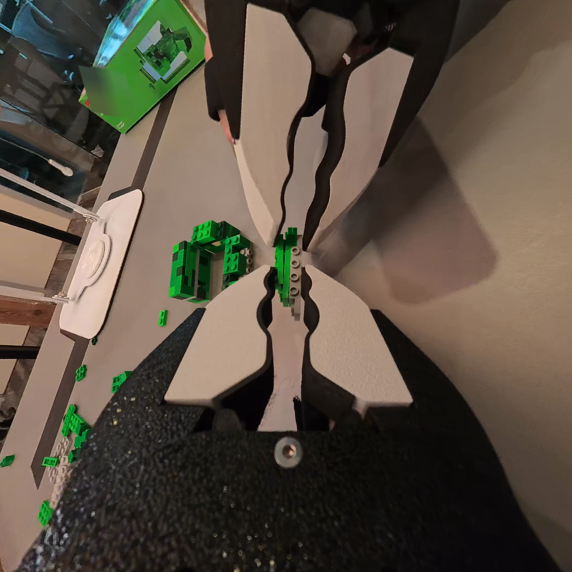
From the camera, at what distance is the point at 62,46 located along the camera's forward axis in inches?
95.38

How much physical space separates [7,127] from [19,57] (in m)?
0.697

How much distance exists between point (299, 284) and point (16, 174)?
4362mm

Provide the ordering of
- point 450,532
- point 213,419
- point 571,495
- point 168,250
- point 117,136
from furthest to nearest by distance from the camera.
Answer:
point 117,136 > point 168,250 > point 571,495 > point 213,419 > point 450,532

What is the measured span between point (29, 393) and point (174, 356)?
52.6 cm

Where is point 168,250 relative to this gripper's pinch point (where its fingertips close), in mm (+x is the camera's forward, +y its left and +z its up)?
(138, 138, 33)

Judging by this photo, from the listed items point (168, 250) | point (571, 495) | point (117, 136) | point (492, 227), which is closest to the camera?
point (571, 495)

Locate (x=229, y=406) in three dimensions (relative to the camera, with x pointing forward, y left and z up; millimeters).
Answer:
(65, 15, -33)

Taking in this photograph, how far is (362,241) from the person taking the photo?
15.5cm

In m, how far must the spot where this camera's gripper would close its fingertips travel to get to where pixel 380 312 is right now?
0.066

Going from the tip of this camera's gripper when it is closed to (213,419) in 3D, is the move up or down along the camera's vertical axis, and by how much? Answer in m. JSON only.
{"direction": "down", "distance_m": 0.044}

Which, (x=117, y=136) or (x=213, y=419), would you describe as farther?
(x=117, y=136)

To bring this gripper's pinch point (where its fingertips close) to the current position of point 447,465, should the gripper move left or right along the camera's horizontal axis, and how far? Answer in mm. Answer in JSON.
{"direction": "right", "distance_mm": 34}

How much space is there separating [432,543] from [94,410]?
0.354m

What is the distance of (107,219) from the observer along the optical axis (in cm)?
40.2

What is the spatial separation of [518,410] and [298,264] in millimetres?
114

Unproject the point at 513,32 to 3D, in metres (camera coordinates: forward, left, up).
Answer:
(0.140, -0.132, 0.147)

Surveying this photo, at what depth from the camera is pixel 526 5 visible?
13.9 centimetres

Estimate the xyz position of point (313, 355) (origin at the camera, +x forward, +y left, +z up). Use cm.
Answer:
(7.6, -0.9, -2.2)

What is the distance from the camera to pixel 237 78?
91 mm

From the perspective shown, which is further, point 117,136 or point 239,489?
point 117,136

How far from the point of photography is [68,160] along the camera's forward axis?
2863 mm

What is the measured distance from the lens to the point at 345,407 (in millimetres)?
66

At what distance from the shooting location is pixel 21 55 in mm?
2299

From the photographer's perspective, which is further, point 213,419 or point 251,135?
point 251,135

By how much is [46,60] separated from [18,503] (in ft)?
12.676

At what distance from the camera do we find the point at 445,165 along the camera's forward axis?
14.0cm
